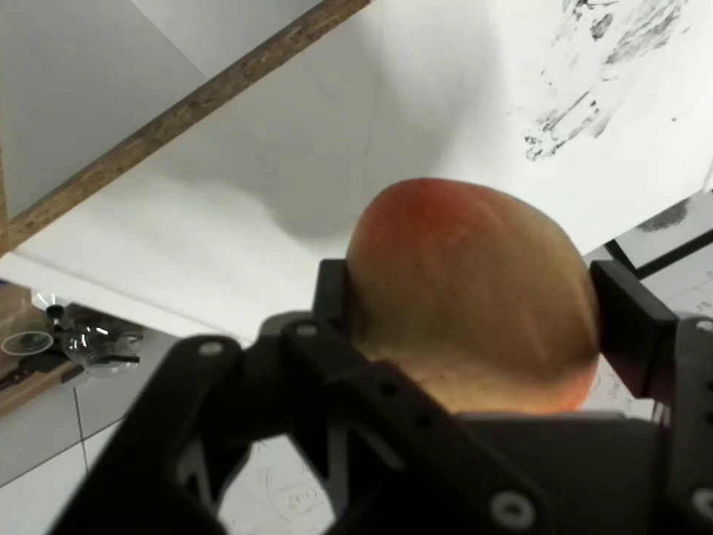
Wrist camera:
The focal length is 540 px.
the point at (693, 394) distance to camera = 3.5 inches
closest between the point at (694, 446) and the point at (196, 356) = the point at (694, 446)
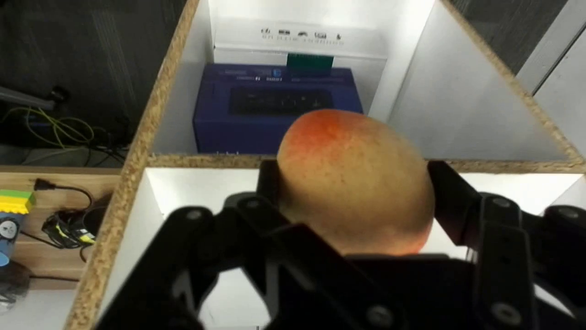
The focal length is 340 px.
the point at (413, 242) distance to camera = 5.4 inches
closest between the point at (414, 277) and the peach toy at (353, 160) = the point at (414, 277)
